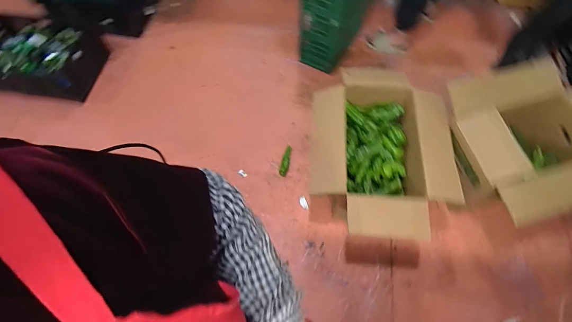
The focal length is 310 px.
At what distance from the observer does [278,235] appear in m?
1.388

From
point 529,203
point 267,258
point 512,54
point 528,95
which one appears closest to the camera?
point 267,258

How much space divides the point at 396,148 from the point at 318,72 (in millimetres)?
855

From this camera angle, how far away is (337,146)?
5.836 ft

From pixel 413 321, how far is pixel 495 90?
115.4 centimetres

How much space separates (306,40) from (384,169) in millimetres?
1121

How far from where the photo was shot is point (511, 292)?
132.9 cm

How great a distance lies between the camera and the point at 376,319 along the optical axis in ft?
4.171

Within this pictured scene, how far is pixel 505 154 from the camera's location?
1.258m

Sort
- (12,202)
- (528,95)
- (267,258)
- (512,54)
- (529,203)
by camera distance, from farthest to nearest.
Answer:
(512,54), (528,95), (529,203), (267,258), (12,202)

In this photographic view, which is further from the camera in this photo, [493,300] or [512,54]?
[512,54]

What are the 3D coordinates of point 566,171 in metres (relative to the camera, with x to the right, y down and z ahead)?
(1.174, 0.045, 1.313)

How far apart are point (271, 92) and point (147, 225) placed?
1883mm

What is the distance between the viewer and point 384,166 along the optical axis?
143.2 centimetres

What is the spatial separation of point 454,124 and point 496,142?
6.95 inches

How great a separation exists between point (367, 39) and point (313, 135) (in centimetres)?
93.9

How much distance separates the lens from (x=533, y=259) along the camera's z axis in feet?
4.664

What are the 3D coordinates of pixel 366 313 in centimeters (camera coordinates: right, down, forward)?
(33.2, 62.9, 129.3)

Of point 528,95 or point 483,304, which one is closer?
point 483,304

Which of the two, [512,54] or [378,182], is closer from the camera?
[378,182]

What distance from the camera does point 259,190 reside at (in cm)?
162.0

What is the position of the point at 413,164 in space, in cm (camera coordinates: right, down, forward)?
(57.2, 1.5, 141.3)

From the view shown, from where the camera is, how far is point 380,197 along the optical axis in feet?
3.792
